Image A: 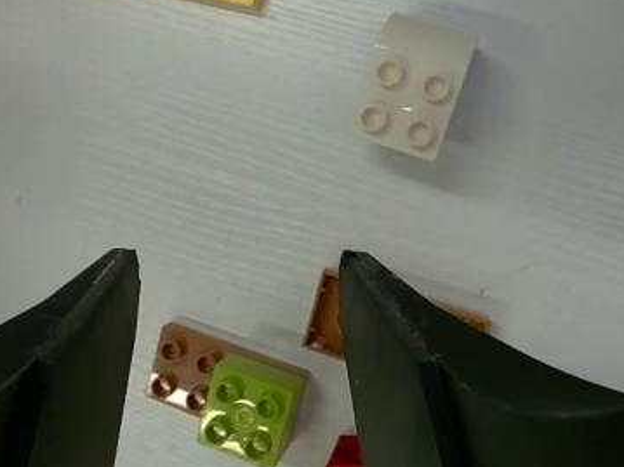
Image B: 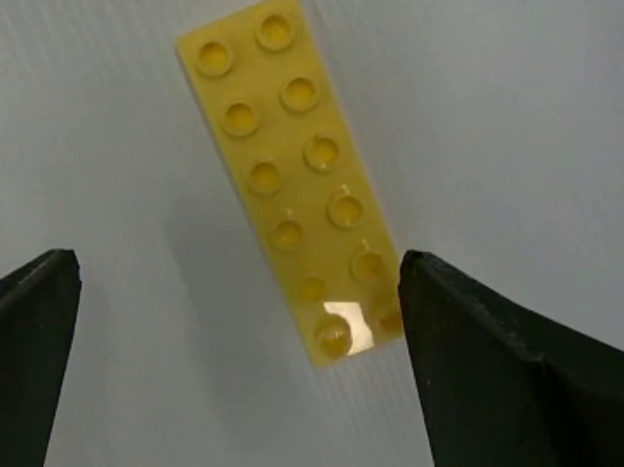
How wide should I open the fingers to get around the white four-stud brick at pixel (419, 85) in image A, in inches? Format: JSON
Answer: {"answer_in": 1.2}
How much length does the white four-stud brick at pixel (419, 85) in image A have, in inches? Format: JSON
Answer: {"answer_in": 1.8}
